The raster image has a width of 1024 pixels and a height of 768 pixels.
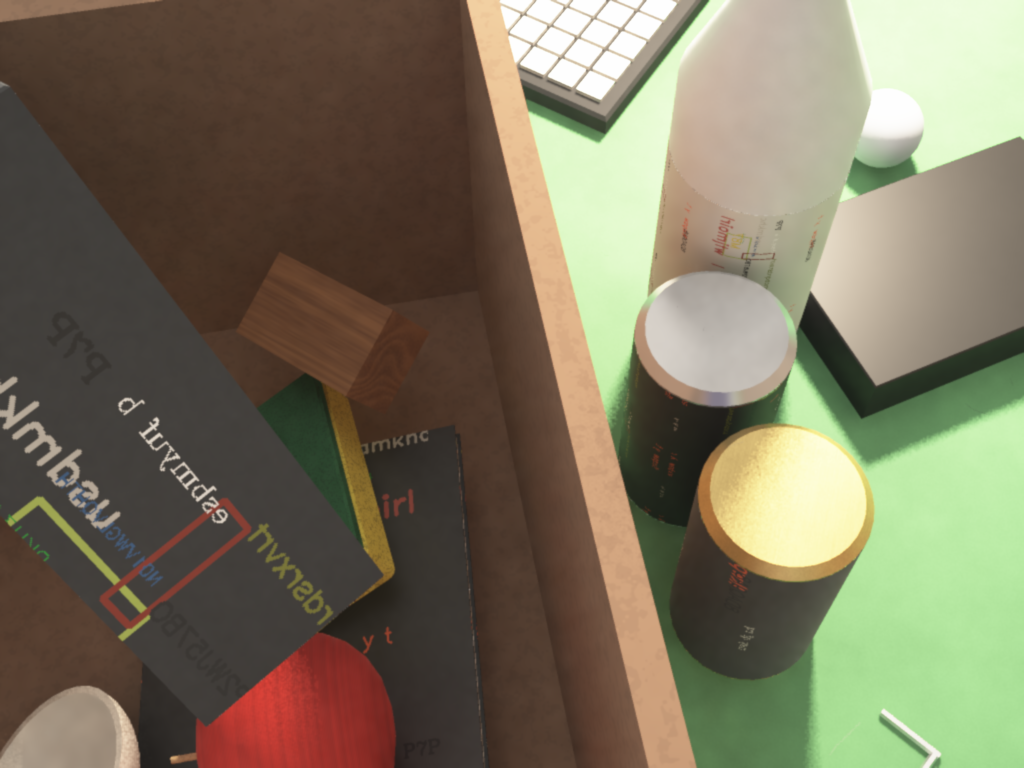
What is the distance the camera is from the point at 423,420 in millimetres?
623

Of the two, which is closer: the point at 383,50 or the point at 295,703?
the point at 295,703

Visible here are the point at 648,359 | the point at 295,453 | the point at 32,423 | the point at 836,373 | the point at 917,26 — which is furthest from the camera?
the point at 917,26

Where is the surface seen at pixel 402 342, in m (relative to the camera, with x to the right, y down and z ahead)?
(-0.047, -0.018, 0.536)

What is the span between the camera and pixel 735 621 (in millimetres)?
499

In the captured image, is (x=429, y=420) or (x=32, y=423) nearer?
(x=32, y=423)

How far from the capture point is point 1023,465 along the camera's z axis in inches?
24.00

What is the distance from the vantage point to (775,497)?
1.533 ft

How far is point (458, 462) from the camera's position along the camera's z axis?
22.19 inches

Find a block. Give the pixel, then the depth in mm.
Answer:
(333, 333), 534 mm

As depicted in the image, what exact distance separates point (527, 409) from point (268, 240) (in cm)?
18.0

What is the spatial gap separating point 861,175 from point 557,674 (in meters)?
0.34

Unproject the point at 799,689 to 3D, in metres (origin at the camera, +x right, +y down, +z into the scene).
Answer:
(0.127, 0.135, 0.553)

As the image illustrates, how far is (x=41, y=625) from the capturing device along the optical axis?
0.57 meters

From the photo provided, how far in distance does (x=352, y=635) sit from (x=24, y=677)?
156mm

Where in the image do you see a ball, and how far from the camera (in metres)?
(890, 129), 0.675 metres

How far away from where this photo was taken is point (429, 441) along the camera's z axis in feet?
1.85

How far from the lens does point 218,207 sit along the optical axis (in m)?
0.57

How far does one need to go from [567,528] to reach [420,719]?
0.13 m
